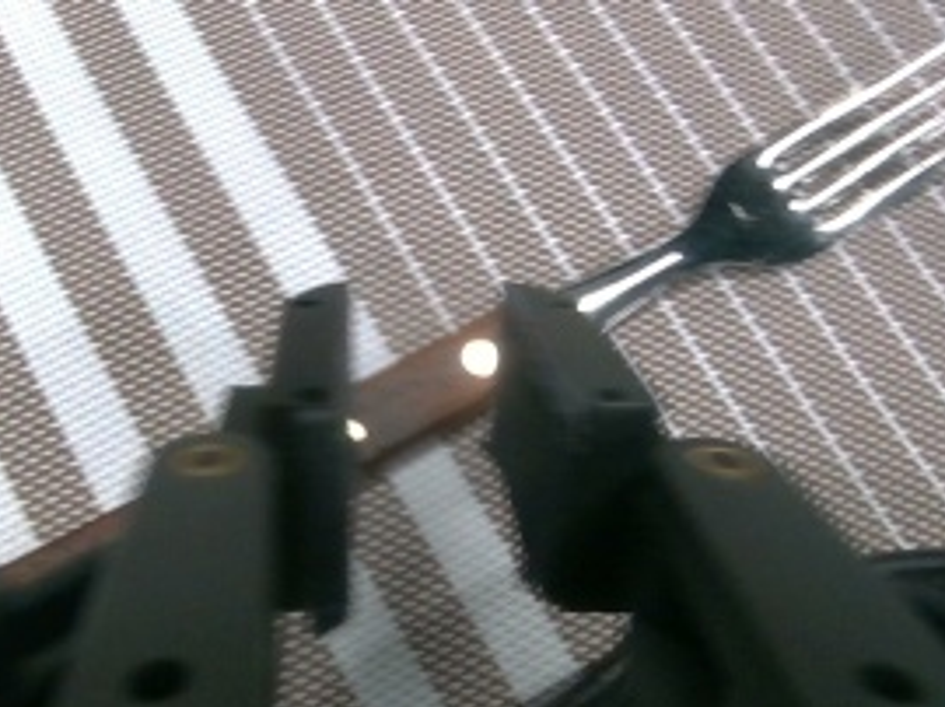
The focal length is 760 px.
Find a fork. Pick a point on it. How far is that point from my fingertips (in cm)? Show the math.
Where the fingertips would meet: at (408, 387), depth ≈ 10.8 cm
Fork: at (855, 162), depth ≈ 14.8 cm
Ahead = object depth − fingertip depth = 14.8 − 10.8 = 4.0 cm
Right of the fingertips ≈ 9.0 cm
Down from the fingertips ≈ -4.6 cm
Total distance = √(ahead² + right² + down²) = √(4.0² + 9.0² + (-4.6)²) = 10.9 cm
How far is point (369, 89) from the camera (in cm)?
14.2
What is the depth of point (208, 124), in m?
0.138
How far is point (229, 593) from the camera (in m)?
0.063
